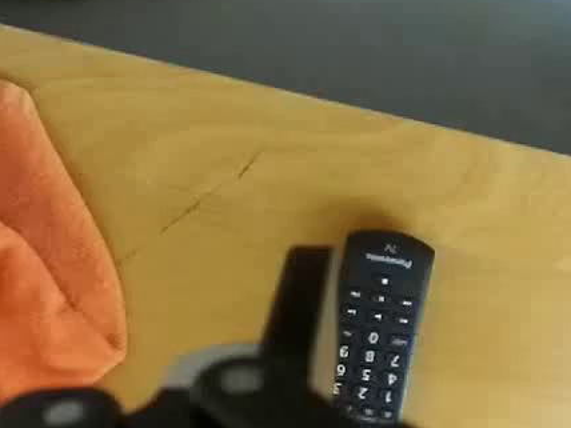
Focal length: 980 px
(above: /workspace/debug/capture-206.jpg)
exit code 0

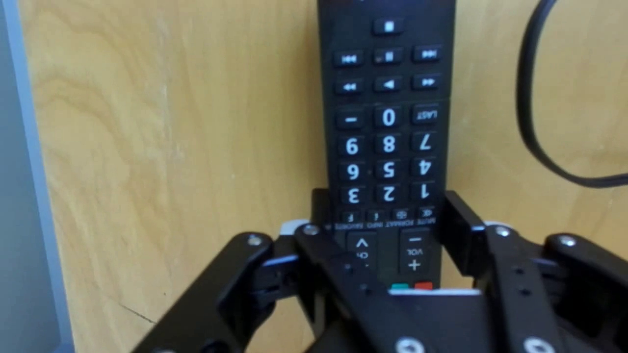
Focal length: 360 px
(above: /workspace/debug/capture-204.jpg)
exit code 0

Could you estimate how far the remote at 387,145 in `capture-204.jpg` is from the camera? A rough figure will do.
14 centimetres
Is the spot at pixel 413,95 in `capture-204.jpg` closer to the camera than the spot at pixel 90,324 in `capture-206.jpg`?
yes
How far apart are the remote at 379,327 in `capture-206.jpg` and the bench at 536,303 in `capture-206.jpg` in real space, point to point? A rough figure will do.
10 centimetres
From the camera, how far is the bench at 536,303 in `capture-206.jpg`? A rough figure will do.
56 centimetres
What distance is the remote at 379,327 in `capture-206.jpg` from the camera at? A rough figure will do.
54 centimetres
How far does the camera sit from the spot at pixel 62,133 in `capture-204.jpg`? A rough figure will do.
18 centimetres
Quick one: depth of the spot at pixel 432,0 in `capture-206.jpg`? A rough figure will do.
76 centimetres
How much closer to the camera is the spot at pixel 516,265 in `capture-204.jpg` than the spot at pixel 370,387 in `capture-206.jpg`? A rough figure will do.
44 centimetres
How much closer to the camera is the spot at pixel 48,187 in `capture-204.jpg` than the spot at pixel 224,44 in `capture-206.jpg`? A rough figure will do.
58 centimetres
